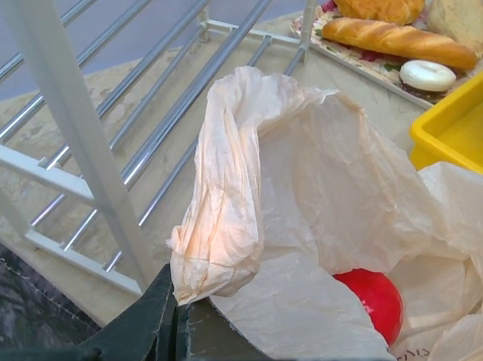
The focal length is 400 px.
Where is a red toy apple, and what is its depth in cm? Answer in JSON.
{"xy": [374, 288], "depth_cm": 32.2}
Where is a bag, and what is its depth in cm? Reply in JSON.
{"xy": [306, 196], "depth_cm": 24.2}
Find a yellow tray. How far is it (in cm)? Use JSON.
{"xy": [471, 130], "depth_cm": 50.7}
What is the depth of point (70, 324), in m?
0.28
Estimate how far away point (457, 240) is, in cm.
33.4
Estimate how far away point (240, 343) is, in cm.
8.0
